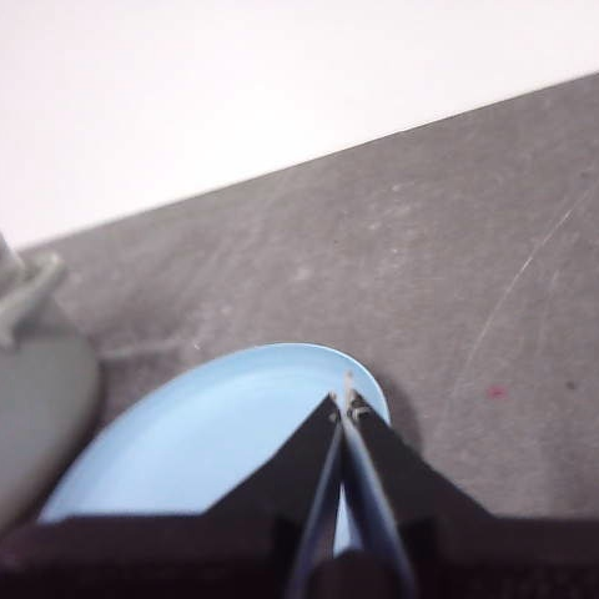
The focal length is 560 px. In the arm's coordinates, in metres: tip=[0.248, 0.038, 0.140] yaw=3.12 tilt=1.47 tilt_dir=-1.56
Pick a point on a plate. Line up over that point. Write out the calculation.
Plate: at (204, 438)
Spot straight below the gripper: below the picture
Error right in the picture ≈ -0.120 m
Error up in the picture ≈ 0.144 m
Picture right, in the arm's axes = (cos(yaw), sin(yaw)) = (cos(3.12), sin(3.12)) = (-1.000, 0.022)
Picture up, in the arm's axes = (-sin(yaw), cos(yaw)) = (-0.022, -1.000)
Move = error right · picture right + error up · picture up = -0.120 · (-1.000, 0.022) + 0.144 · (-0.022, -1.000) = (0.117, -0.147) m
New position = tip + move = (0.248, 0.038) + (0.117, -0.147) = (0.365, -0.109) m
Distance to move = √(0.117² + (-0.147)²) = 0.188 m
Lined up to begin with (within 0.02 m)? 0.188 ≥ 0.02, so no
